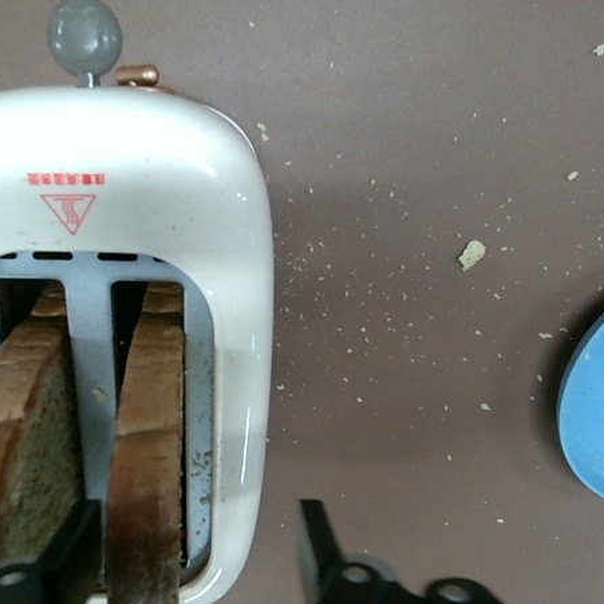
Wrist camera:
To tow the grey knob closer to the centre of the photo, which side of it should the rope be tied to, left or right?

right

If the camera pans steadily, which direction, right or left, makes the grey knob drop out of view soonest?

right

